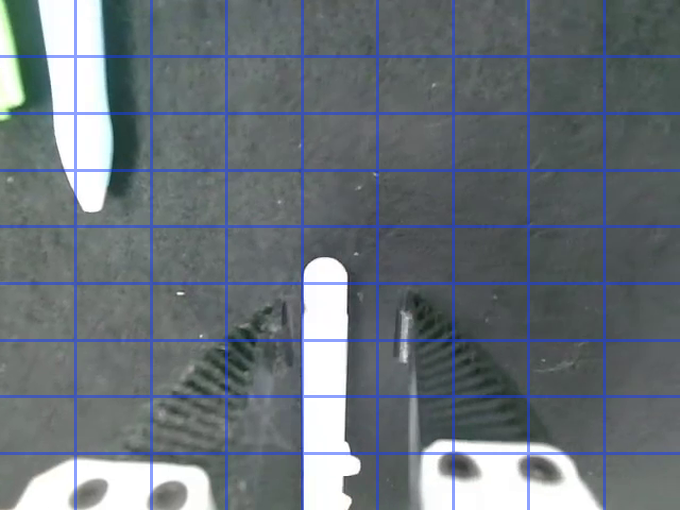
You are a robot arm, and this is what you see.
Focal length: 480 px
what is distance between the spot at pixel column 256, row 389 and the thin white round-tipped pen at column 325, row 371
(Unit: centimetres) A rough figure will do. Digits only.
4
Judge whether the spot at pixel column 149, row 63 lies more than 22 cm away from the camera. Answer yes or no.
No
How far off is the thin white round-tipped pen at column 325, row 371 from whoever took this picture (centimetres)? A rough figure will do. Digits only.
14
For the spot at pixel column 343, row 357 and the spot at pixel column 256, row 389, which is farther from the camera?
spot at pixel column 343, row 357
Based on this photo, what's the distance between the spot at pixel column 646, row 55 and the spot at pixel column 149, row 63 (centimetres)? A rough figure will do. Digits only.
12
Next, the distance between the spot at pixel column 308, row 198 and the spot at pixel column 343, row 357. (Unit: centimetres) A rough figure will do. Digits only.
5
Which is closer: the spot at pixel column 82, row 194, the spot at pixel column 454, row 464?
spot at pixel column 454, row 464
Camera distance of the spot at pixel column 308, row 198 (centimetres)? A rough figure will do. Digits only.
13
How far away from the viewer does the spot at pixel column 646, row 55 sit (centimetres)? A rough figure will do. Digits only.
12
